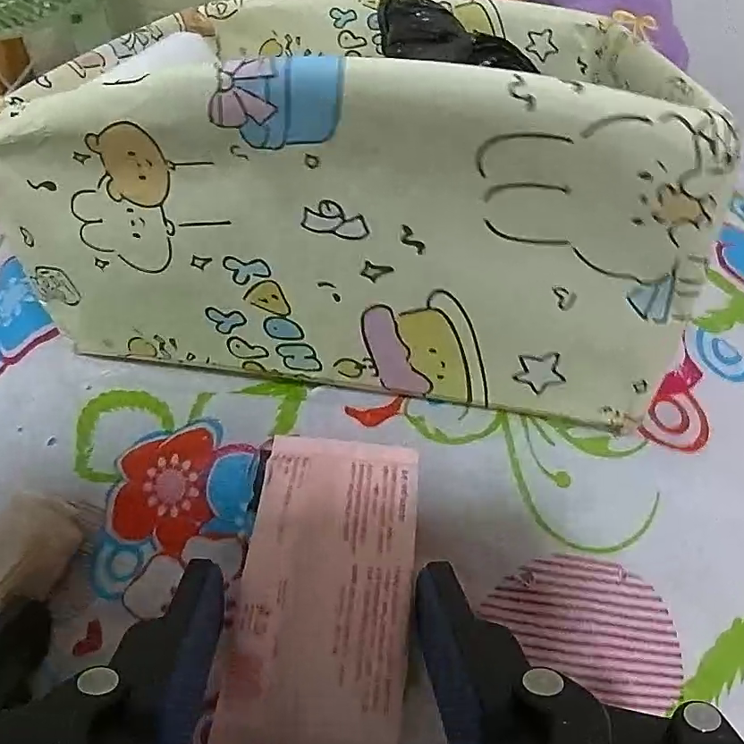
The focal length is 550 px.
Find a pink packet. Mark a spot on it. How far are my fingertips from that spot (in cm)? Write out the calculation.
Where the fingertips would meet: pixel (322, 590), depth ≈ 12.9 cm
Pink packet: pixel (304, 735), depth ≈ 10.1 cm
Forward = object depth - fingertip depth = 10.1 - 12.9 = -2.8 cm
Right of the fingertips ≈ -0.4 cm
Down from the fingertips ≈ 2.4 cm
Total distance = sqrt(forward^2 + right^2 + down^2) = sqrt((-2.8)^2 + (-0.4)^2 + 2.4^2) = 3.7 cm
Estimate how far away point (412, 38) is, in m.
0.149
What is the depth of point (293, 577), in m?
0.118
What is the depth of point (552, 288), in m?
0.111
